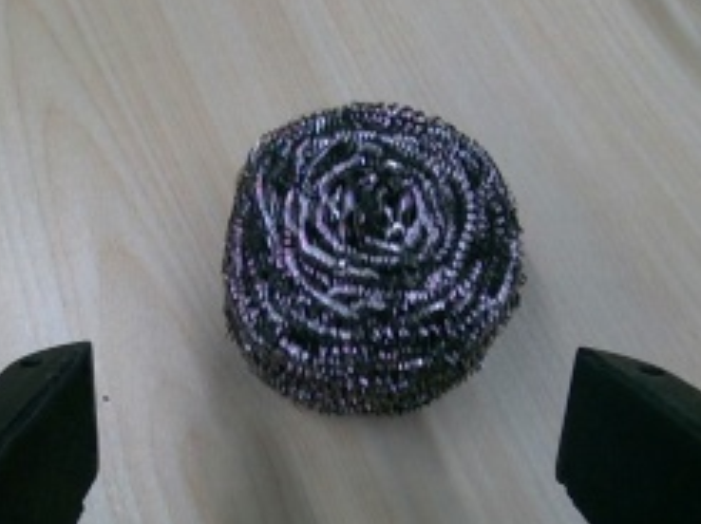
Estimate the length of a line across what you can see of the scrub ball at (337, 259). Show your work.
True size ≈ 5.3 cm
Edges: (226, 259), (520, 259)
Size in the image = 520 - 226 = 294 px
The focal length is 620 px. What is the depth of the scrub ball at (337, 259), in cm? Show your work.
Distance from the camera = focal length * true size / size in the image = 620 * 5.3 / 294 = 11.2 cm
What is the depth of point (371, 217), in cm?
11.0
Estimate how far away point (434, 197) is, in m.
0.111
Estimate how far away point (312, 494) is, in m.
0.138
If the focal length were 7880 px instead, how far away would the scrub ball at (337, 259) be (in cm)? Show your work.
Distance from the camera = focal length * true size / size in the image = 7880 * 5.3 / 294 = 142.1 cm
